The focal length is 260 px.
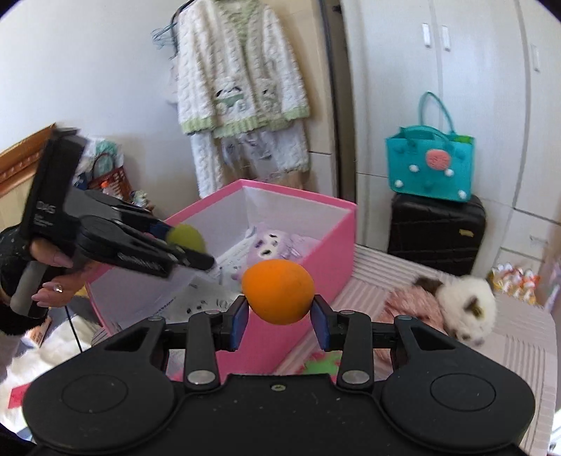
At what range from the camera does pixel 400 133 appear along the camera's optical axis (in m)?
0.770

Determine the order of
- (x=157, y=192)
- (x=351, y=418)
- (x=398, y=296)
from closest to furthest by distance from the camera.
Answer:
(x=351, y=418) < (x=398, y=296) < (x=157, y=192)

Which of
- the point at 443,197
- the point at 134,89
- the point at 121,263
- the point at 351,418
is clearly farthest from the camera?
the point at 134,89

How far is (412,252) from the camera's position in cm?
85.2

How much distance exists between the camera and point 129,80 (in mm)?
1058

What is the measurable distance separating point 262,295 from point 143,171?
58.66 inches

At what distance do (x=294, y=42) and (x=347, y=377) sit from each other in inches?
52.72

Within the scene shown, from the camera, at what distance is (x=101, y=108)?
1010mm

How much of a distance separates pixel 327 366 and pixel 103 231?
222mm

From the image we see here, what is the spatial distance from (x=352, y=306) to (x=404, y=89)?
867mm

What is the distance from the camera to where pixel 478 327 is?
0.659 ft

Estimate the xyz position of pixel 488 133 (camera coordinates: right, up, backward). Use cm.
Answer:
(75.3, 39.3, -63.9)

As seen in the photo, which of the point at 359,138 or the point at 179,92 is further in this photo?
the point at 359,138

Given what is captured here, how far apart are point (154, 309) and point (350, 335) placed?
336 mm

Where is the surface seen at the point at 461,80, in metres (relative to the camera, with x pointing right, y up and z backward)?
(0.637, 0.565, -0.603)

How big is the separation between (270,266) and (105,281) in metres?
0.251

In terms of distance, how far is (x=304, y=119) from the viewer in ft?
3.926

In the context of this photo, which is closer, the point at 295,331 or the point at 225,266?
the point at 295,331

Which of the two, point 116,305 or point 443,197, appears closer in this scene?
point 116,305

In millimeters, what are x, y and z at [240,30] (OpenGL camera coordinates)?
(-151, 859, -787)

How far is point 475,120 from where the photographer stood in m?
0.650

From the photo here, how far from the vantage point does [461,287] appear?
0.229 metres

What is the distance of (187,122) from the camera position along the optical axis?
843 millimetres
